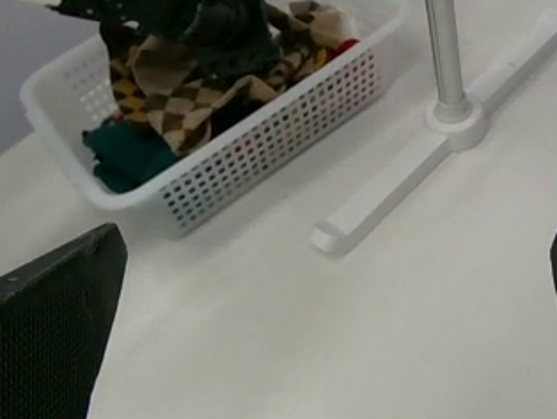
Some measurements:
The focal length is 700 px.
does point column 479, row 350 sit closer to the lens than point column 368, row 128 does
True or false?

true

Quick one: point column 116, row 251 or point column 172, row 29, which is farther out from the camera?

point column 172, row 29

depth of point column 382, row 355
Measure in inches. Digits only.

21.1

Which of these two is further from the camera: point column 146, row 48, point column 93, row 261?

point column 146, row 48

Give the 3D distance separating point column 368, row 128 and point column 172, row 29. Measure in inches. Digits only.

9.4

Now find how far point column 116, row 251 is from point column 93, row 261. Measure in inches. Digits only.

0.6

